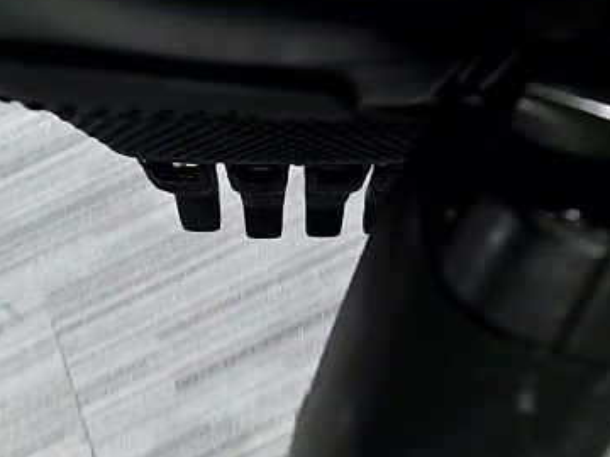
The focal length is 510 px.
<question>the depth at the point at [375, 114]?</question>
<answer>It's 6.0 cm away.</answer>
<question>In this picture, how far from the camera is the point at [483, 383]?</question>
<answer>Somewhere near 4.8 cm.</answer>
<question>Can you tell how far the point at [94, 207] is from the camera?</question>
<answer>Somewhere near 74.3 cm.</answer>
